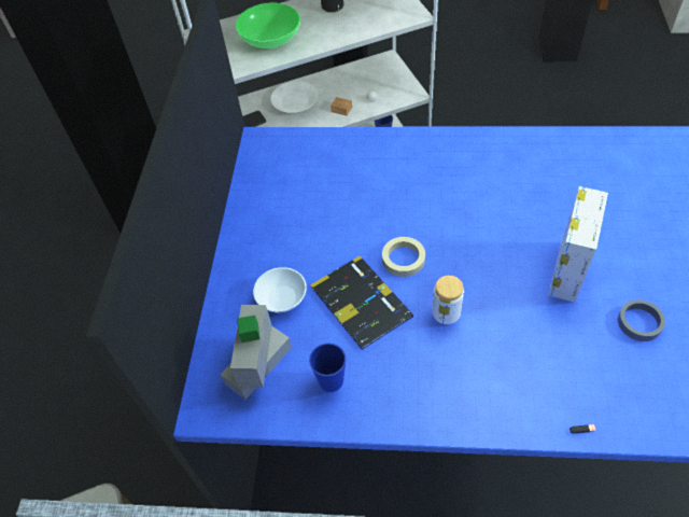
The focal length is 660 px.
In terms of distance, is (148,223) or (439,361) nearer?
(148,223)

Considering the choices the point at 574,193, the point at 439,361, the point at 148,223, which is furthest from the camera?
the point at 574,193

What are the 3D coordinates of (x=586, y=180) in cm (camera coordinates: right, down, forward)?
(63.9, -20.6, 175.4)

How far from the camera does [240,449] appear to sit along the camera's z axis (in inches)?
78.19

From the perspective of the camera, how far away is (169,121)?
1.345 m

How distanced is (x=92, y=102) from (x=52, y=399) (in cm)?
107.3

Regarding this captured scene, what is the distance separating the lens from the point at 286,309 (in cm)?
152.2

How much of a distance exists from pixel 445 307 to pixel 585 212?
0.363m

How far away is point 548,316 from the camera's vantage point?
4.971 ft

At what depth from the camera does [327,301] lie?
1.565 metres

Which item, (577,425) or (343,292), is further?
(343,292)

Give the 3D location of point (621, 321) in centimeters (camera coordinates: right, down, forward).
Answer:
(61.5, 14.0, 147.1)

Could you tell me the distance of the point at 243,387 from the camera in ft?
4.607

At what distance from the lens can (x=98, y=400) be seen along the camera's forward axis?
2394mm

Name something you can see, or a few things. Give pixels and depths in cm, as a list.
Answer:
- cup [328, 364]: 144.7 cm
- box [578, 243]: 138.0 cm
- cube [248, 329]: 134.5 cm

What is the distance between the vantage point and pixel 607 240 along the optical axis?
1632 mm

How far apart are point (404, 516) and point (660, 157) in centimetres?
130.4

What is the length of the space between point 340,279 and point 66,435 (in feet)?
4.366
